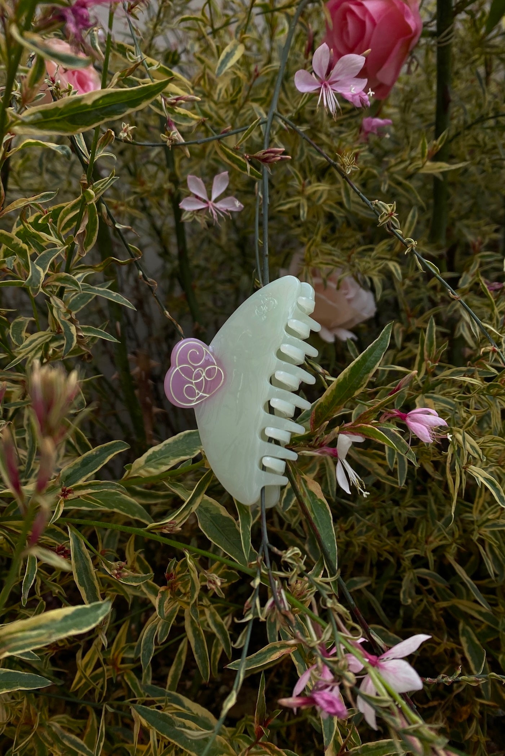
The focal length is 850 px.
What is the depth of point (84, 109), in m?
0.33
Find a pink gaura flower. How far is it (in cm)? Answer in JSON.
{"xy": [388, 672], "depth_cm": 31.8}
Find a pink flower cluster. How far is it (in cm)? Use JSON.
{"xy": [332, 689], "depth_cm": 32.1}
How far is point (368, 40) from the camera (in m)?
0.53
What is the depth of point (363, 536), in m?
0.57
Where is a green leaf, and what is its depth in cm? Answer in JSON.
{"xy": [85, 109], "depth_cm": 32.8}
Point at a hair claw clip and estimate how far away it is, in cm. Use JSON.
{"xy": [248, 387], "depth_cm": 38.4}
